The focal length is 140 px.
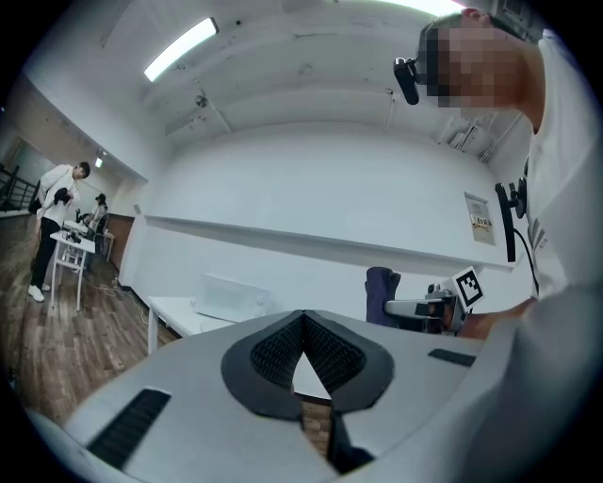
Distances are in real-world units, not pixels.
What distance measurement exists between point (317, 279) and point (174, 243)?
2066 millimetres

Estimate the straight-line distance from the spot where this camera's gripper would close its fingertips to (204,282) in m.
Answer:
0.93

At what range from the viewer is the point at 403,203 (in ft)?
3.69

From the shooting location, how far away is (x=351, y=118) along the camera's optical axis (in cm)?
147.1

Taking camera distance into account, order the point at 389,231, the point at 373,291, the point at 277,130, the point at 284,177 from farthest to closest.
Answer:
1. the point at 277,130
2. the point at 284,177
3. the point at 389,231
4. the point at 373,291

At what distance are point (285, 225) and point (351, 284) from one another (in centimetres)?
77.8

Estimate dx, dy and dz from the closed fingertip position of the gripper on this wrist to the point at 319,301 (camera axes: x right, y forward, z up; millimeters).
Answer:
(145, 1079, -477)

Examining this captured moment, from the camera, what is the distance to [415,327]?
193mm

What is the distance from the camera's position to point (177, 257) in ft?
5.22

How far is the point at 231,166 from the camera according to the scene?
1622 mm

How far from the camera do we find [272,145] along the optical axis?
160.0 cm

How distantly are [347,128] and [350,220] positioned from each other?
1.32 metres

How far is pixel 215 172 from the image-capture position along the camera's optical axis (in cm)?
165.8

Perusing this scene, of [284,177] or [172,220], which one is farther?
[172,220]

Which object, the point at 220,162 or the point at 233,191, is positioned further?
the point at 220,162

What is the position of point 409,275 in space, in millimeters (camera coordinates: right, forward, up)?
(982, 1108, -320)

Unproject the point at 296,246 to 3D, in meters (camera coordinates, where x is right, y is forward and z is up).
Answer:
(-0.058, 1.355, -0.053)

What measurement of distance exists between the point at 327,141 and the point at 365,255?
1352mm

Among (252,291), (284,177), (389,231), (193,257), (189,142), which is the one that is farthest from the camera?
(189,142)

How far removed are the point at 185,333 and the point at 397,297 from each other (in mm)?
1535

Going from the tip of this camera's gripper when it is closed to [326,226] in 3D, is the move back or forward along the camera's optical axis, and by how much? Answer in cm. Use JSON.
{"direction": "forward", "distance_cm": 107.1}

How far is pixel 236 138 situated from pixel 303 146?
46.76 inches

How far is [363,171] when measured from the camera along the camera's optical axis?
1.28m

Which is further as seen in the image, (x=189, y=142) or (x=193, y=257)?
(x=189, y=142)

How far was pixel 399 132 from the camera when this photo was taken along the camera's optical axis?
4.497 ft

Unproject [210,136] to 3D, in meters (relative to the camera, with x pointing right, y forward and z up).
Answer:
(-1.676, 1.979, 1.918)

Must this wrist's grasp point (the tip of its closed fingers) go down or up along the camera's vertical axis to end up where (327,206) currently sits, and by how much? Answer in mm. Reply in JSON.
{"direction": "up", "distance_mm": 366}
